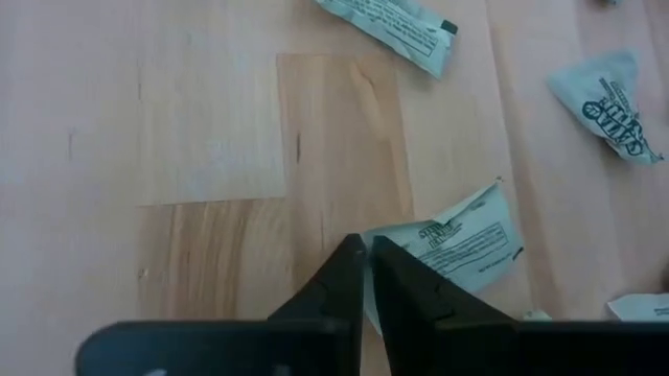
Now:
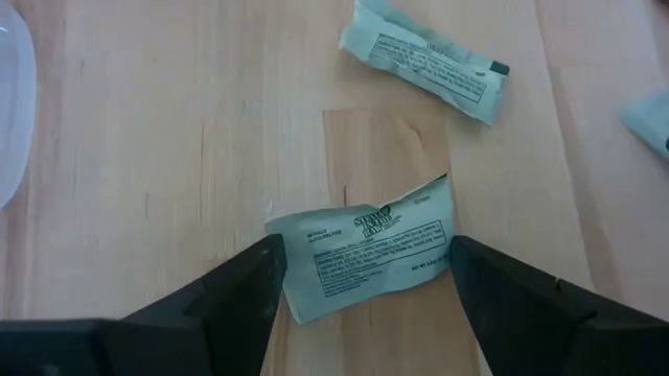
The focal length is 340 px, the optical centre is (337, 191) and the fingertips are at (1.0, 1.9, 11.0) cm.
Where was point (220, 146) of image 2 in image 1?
[162, 86]
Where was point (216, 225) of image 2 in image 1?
[158, 168]
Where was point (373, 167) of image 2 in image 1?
[327, 114]
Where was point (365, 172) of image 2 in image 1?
[318, 119]
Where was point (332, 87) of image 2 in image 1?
[286, 29]
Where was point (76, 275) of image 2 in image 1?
out of view
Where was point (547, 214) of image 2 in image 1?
[485, 164]
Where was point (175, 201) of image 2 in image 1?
[109, 142]
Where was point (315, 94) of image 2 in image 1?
[267, 35]
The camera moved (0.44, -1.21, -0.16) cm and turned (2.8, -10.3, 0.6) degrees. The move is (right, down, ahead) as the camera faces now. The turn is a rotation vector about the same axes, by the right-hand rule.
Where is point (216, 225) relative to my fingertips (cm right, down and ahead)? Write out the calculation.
Match in image 1: (158, 168)
Lens distortion: small
With the camera's turn undone = (158, 168) rotated by (-2.8, 10.3, -0.6) degrees = (230, 187)
Parallax in y = 187 - 225 = -38 px
Pixels from centre = 187 - 191 = -4 px
Depth = (focal length × move down - pixels from centre × move ahead) / parallax = (340 × (-1.21) - (-4) × (-0.16)) / (-38) = (-411.4 - 0.64) / (-38) = -412.04 / (-38) = 10.8 cm
Right of the camera = (x - centre x) × depth / focal length = (216 - 337) × 10.8 / 340 = -3.8 cm
Down from the camera = (y - centre y) × depth / focal length = (225 - 191) × 10.8 / 340 = 1.1 cm
From the fingertips = (right, down, depth) - fingertips = (-3.8, 1.1, 10.8) - (1.0, 1.9, 11.0) = (-4.8, -0.8, -0.2) cm
Between the fingers? maybe
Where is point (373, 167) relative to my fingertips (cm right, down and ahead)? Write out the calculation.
Match in image 1: (327, 114)
Lens distortion: small
With the camera's turn undone = (327, 114) rotated by (-2.8, 10.3, -0.6) degrees = (388, 130)
Parallax in y = 130 - 167 = -37 px
Pixels from centre = 130 - 191 = -61 px
Depth = (focal length × move down - pixels from centre × move ahead) / parallax = (340 × (-1.21) - (-61) × (-0.16)) / (-37) = (-411.4 - 9.76) / (-37) = -421.16 / (-37) = 11.4 cm
Right of the camera = (x - centre x) × depth / focal length = (373 - 337) × 11.4 / 340 = 1.2 cm
Down from the camera = (y - centre y) × depth / focal length = (167 - 191) × 11.4 / 340 = -0.8 cm
From the fingertips = (right, down, depth) - fingertips = (1.2, -0.8, 11.4) - (1.0, 1.9, 11.0) = (0.2, -2.7, 0.4) cm
Between the fingers? no
